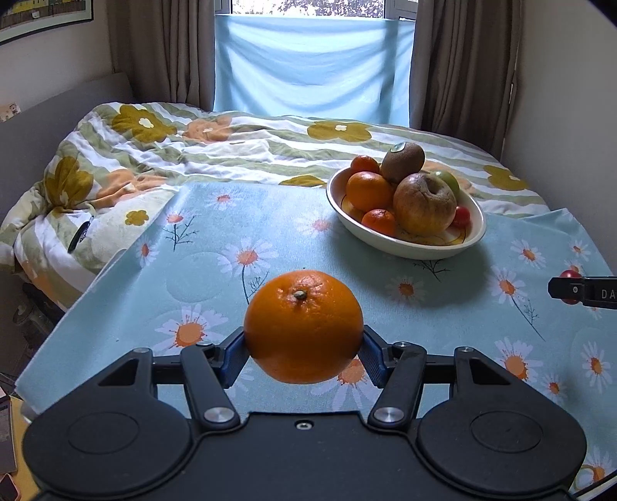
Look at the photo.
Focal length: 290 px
Turn the picture upside down. Is the orange seen at (x=303, y=320) now to the right or left of the red tomato seen at (x=463, y=216)? right
After a 180-degree roll of the camera about its lens axis, is the orange seen at (x=303, y=320) pictured to the left or right of the red tomato seen at (x=463, y=216)? right
Starting from the centre of the picture, which direction leads away from the blue daisy cloth seen at (x=183, y=286), left or right? right
